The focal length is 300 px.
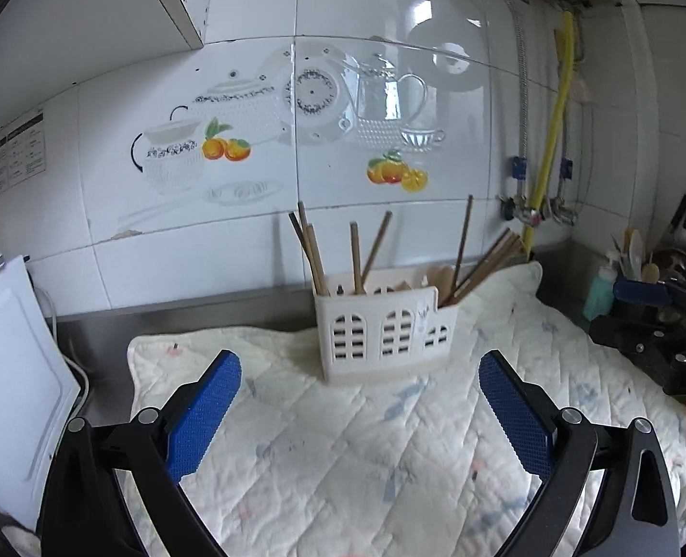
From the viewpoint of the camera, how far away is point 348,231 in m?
0.432

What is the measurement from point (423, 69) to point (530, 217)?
0.991 feet

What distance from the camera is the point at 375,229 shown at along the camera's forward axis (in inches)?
17.39

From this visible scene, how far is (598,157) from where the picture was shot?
0.448 meters

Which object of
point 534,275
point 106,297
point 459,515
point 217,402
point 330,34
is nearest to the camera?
point 217,402

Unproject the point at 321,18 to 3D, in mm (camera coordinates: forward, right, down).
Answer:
(288, -36, -355)

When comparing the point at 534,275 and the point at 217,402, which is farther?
the point at 534,275

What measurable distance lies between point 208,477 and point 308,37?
55.6 centimetres

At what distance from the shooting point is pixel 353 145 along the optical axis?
381 mm

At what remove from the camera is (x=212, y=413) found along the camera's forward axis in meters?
0.085

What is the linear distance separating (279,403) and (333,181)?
1.018ft

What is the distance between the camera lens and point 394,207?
1.430 feet

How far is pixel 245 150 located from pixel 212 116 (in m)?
0.068

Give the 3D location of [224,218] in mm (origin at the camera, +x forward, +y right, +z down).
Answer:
(375, -162, -80)

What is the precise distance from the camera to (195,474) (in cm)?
25.0

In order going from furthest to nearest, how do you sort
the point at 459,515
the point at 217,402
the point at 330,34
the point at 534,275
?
1. the point at 534,275
2. the point at 330,34
3. the point at 459,515
4. the point at 217,402

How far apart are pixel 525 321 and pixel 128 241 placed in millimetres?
695

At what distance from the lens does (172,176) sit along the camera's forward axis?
0.330m

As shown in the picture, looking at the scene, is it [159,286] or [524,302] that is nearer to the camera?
[159,286]

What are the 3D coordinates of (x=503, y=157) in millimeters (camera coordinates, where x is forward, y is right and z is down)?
(448, 290, -220)

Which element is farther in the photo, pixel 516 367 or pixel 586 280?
pixel 586 280

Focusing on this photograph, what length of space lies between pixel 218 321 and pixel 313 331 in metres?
0.142

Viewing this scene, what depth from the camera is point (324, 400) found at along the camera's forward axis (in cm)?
37.0
